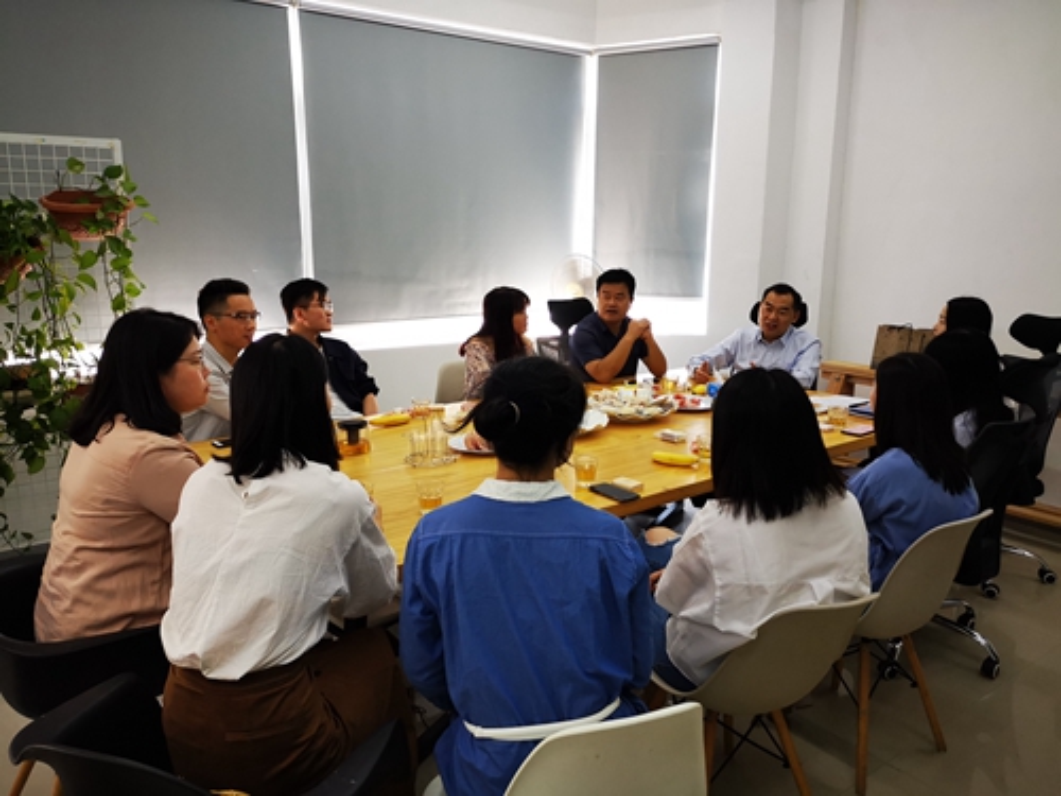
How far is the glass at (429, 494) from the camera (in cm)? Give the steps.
Edges: (425, 477), (425, 514)
Physical span ≈ 9.7 cm
Apparent span = 514 - 477 = 37 px
Focal length ≈ 830 px
Distance from the camera = focal length × physical span / apparent span = 830 × 9.7 / 37 = 217.6 cm
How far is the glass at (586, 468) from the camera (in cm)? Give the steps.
Edges: (586, 454), (586, 486)
Physical span ≈ 9.3 cm
Apparent span = 486 - 454 = 32 px
Distance from the camera = focal length × physical span / apparent span = 830 × 9.3 / 32 = 241.2 cm
